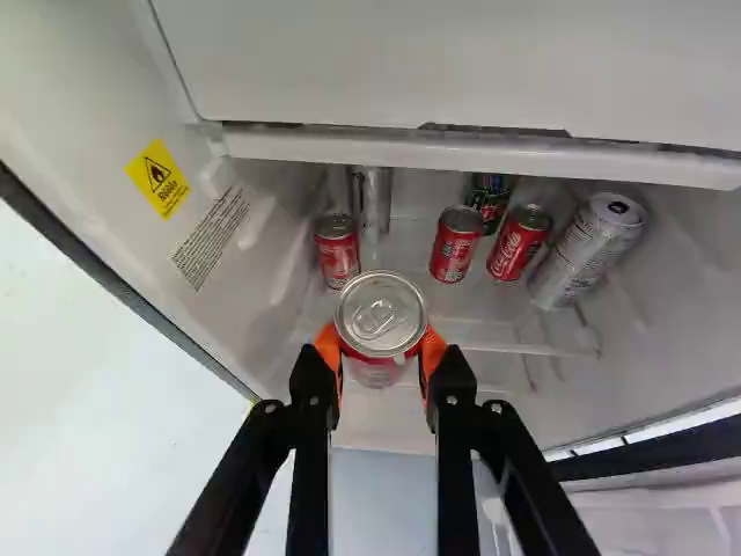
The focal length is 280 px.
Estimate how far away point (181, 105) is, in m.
0.15
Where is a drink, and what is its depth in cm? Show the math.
Position in the image: (336, 236)
Edges: (319, 254), (357, 247)
Apparent size = sqrt((357 - 319)^2 + (254 - 247)^2) = 39 px
True size ≈ 5.0 cm
Distance = focal length * true size / apparent size = 280 * 5.0 / 39 = 35.9 cm
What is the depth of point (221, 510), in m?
0.09
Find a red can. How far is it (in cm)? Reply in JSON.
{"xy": [526, 226], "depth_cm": 34.8}
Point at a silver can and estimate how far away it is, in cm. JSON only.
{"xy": [608, 222], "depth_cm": 27.3}
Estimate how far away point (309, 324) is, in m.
0.38
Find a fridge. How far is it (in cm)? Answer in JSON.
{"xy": [250, 101], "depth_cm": 14.8}
